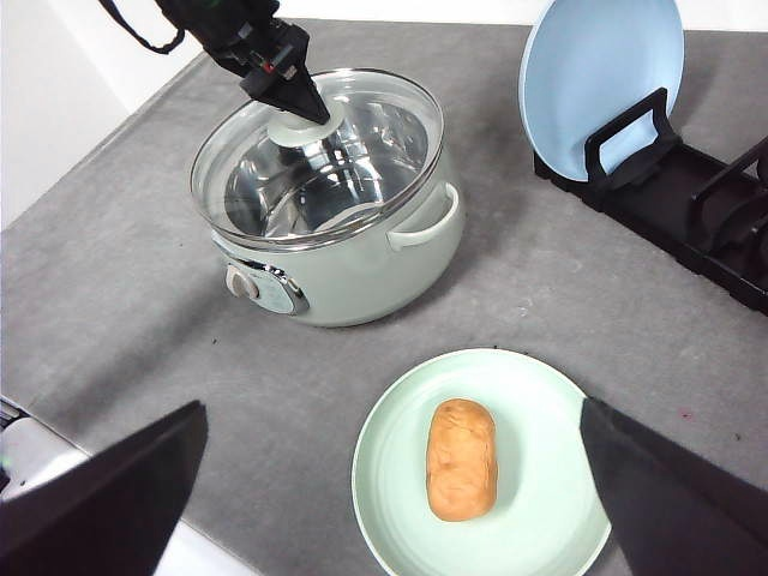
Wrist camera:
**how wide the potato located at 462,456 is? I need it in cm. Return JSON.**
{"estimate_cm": 5.1}

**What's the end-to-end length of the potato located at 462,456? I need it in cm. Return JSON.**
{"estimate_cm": 8.8}

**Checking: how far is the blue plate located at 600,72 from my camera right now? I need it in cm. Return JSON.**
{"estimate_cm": 54.6}

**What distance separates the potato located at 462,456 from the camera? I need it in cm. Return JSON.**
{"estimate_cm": 39.4}

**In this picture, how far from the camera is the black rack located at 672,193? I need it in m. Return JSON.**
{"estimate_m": 0.542}

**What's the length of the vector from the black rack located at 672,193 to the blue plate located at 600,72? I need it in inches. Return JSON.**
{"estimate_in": 5.5}

